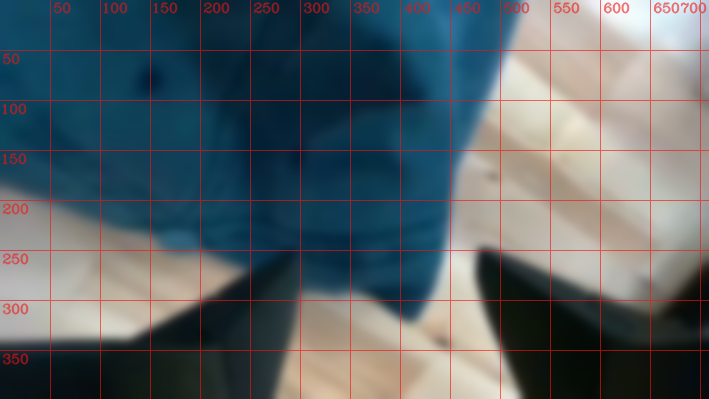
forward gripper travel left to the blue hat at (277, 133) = 0.033 m
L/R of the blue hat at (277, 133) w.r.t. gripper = Left
